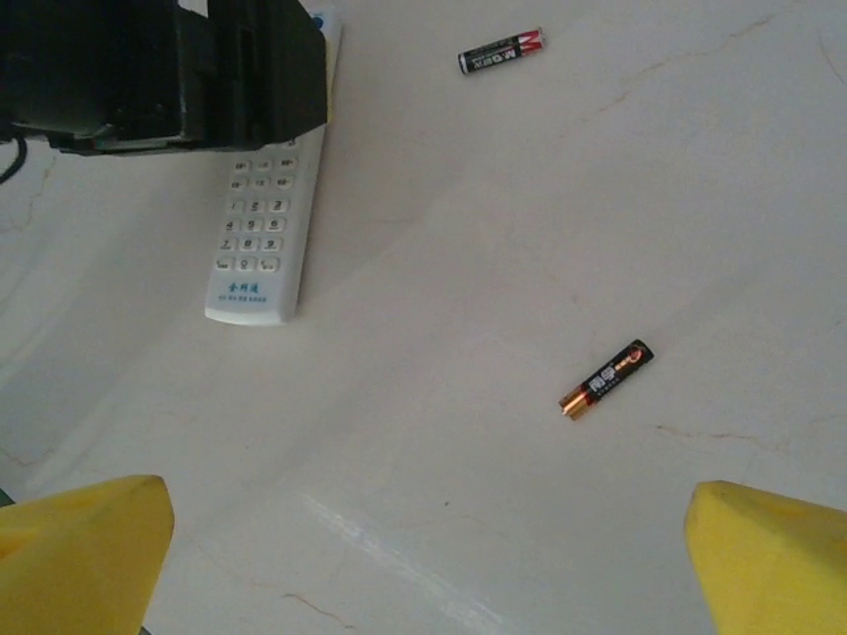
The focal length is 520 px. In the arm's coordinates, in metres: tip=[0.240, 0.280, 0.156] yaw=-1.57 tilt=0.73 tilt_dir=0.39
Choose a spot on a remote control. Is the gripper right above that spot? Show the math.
Remote control: at (266, 225)
Where the gripper would land: (530, 456)
Offset right in the image ≈ -0.127 m
Offset up in the image ≈ 0.112 m
Image right, in the arm's axes = (cos(yaw), sin(yaw)) = (cos(-1.57), sin(-1.57)) = (0.001, -1.000)
Image up, in the arm's axes = (-sin(yaw), cos(yaw)) = (1.000, 0.001)
Move = offset right × image right + offset up × image up = -0.127 × (0.001, -1.000) + 0.112 × (1.000, 0.001) = (0.112, 0.127) m
Target = tip + move = (0.240, 0.280) + (0.112, 0.127) = (0.352, 0.407) m
Distance to move = √(0.112² + 0.127²) = 0.169 m
Lined up (within 0.02 m)? 0.169 ≥ 0.02, so no
